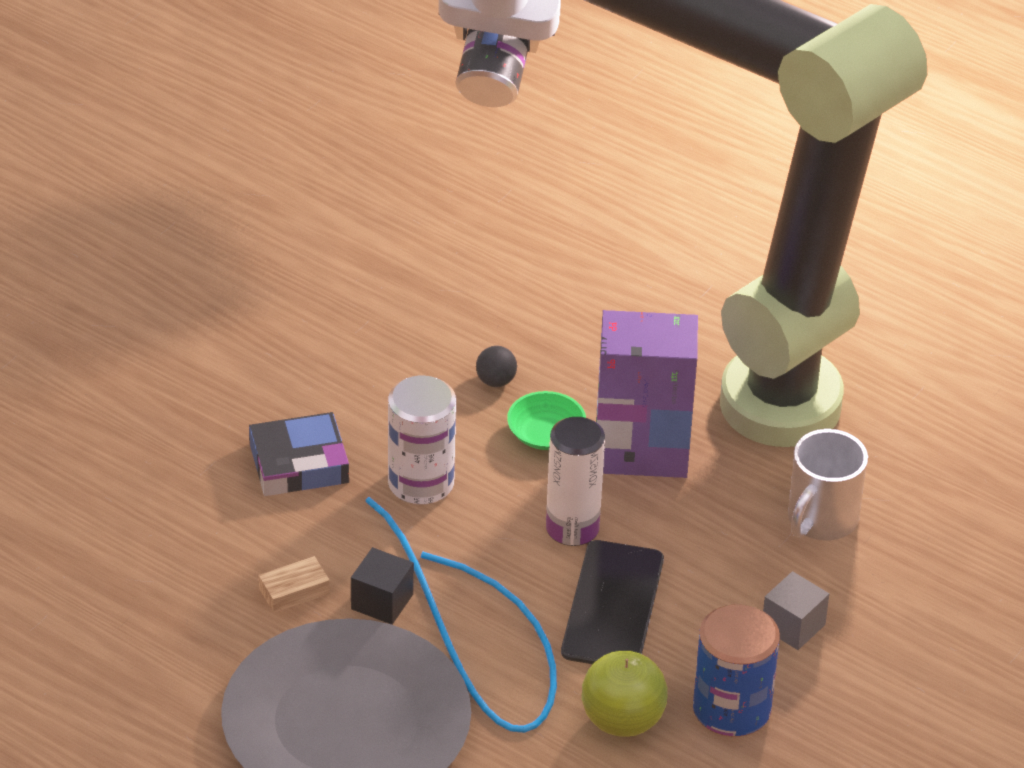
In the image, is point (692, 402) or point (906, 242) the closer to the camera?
point (692, 402)

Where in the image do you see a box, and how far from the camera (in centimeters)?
[298,454], 361.2 centimeters

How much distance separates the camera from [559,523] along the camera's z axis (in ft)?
11.642

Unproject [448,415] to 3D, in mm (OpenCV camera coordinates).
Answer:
(-62, 31, 3532)

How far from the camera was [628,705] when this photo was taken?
3.343 m

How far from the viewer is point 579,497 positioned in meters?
3.518

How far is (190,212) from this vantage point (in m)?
3.915

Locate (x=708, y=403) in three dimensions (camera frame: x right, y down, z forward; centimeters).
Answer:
(20.2, 2.0, 372.1)

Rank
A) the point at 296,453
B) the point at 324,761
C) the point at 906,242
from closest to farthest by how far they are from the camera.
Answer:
the point at 324,761, the point at 296,453, the point at 906,242

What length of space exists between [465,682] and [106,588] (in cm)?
36.8

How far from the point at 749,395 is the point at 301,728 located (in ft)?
2.009

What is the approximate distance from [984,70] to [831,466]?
28.15 inches

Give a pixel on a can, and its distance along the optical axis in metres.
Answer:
(491,68), 3.738 metres

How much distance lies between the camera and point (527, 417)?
3690 millimetres

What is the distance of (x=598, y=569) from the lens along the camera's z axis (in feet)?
11.603

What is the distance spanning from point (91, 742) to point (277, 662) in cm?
19.3

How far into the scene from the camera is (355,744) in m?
3.372

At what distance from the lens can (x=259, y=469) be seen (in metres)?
3.611

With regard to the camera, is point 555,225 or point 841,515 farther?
point 555,225
